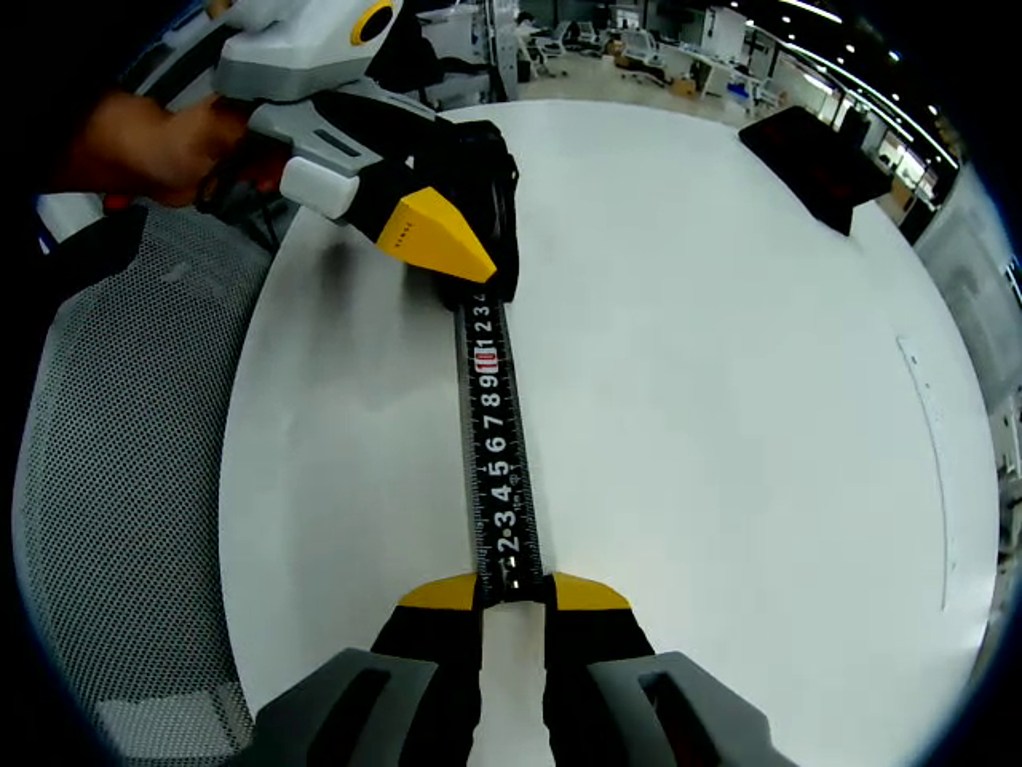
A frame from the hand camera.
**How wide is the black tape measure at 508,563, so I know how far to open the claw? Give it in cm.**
about 2.2 centimetres

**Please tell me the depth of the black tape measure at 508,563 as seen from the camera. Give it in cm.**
about 10.8 centimetres

